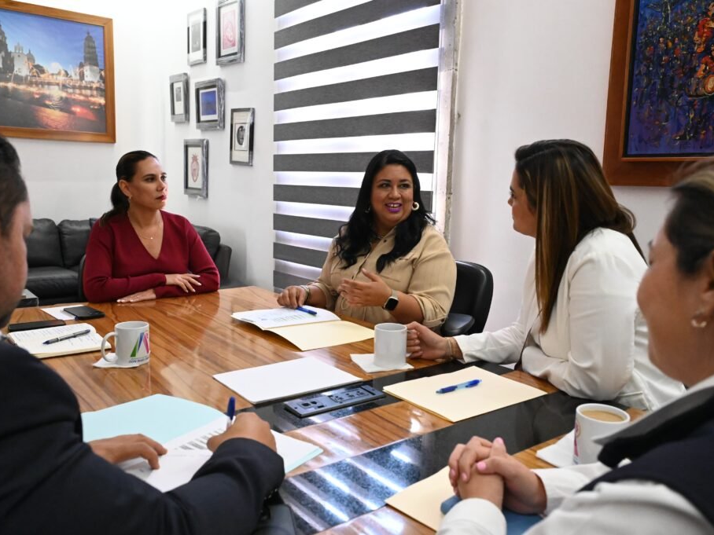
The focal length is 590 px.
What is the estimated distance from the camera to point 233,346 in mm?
1735

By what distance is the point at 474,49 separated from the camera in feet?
9.45

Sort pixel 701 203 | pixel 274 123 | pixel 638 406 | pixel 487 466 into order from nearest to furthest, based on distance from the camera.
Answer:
pixel 701 203 < pixel 487 466 < pixel 638 406 < pixel 274 123

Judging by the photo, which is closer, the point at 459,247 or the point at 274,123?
the point at 459,247

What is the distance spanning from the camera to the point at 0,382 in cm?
57

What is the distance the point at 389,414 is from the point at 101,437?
562 millimetres

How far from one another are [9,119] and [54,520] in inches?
208

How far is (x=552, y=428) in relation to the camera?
1.18 metres

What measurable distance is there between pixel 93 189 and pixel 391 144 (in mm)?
3393

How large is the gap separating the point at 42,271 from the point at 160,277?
2.76 metres

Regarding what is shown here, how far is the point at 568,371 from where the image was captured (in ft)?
4.55

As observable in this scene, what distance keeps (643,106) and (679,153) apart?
9.3 inches

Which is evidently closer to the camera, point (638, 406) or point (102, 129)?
point (638, 406)

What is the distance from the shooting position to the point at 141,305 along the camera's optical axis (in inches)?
91.0

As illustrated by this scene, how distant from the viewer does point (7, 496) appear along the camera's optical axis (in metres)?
0.56

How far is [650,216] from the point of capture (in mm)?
2309

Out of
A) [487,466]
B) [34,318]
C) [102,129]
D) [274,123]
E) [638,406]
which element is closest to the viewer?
[487,466]

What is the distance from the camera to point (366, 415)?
4.00ft

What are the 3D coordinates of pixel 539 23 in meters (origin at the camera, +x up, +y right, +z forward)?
(1.09, 0.81, 2.61)

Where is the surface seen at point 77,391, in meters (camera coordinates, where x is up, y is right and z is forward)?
(-0.28, -0.64, 1.33)

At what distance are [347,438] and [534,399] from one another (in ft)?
1.57

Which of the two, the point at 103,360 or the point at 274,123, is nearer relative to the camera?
the point at 103,360

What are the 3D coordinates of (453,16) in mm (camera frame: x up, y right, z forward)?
(1240, 475, 2885)
